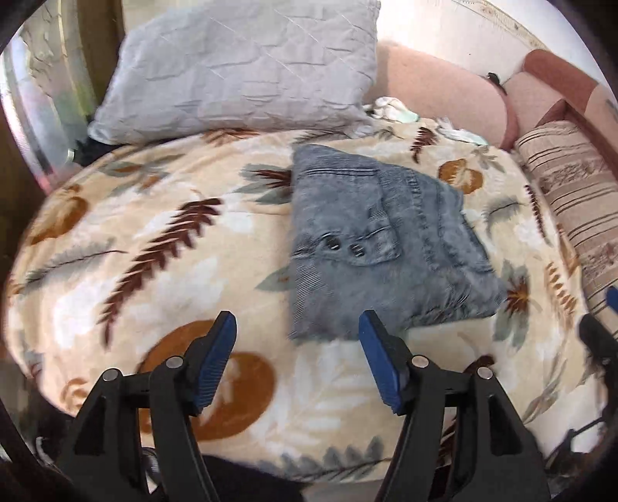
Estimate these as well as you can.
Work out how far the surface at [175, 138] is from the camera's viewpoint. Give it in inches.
14.0
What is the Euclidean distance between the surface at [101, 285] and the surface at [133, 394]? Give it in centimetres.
21.1
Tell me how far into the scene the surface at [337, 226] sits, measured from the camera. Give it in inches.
7.7
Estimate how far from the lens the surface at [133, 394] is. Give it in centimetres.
5.6
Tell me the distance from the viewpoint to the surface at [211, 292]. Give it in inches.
8.1
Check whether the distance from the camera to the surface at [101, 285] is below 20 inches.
Yes
